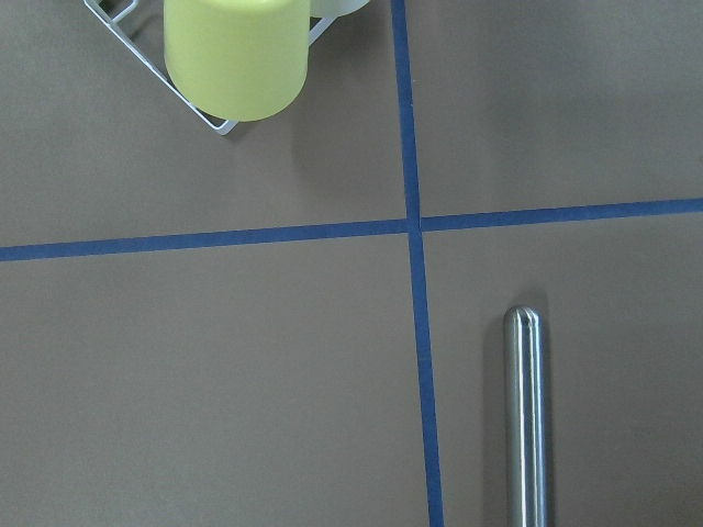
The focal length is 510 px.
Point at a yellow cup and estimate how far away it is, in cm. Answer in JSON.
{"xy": [235, 52], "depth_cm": 22.1}
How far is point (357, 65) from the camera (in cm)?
35.6
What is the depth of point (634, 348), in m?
0.353
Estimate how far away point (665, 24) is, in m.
0.357
